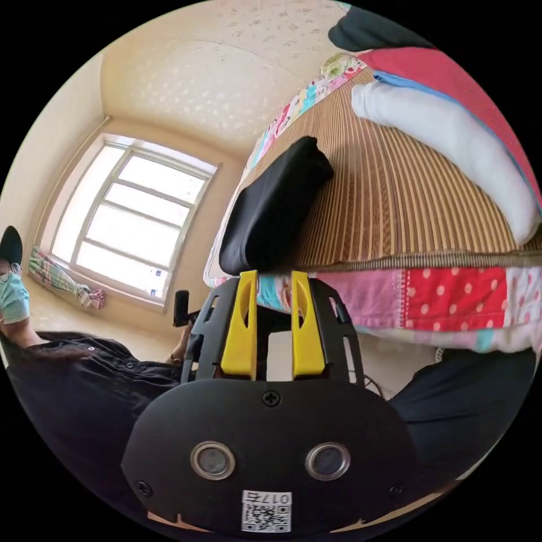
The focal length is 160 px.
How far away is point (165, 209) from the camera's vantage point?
1.469 metres

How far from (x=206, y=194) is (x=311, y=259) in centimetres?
182.0

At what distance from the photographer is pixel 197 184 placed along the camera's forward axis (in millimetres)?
1665

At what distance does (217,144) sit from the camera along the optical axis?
4.768 feet

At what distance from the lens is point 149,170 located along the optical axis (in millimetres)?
1316

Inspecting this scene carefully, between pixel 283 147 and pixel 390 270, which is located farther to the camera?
pixel 283 147

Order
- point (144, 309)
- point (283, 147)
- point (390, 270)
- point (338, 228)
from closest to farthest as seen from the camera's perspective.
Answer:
point (390, 270)
point (338, 228)
point (283, 147)
point (144, 309)

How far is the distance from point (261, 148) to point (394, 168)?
126.7cm

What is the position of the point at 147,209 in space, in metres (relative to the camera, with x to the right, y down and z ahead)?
(-1.414, -0.765, 1.352)

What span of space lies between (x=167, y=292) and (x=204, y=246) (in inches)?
24.29

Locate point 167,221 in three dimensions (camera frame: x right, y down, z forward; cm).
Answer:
(-117.1, -61.8, 147.5)

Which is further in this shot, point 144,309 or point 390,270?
point 144,309

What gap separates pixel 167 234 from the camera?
58.73 inches

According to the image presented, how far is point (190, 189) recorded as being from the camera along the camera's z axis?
1.619 metres

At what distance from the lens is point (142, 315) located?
1247mm

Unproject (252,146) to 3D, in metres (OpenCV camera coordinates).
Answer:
(-0.227, -1.497, 1.440)

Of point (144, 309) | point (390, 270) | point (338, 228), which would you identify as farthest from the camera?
point (144, 309)

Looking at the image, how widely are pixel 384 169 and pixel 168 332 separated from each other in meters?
1.887

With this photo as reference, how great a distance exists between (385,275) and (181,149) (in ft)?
7.440

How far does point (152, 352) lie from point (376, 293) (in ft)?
5.185

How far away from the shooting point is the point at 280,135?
657 millimetres

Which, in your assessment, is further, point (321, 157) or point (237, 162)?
point (237, 162)

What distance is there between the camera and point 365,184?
0.541ft
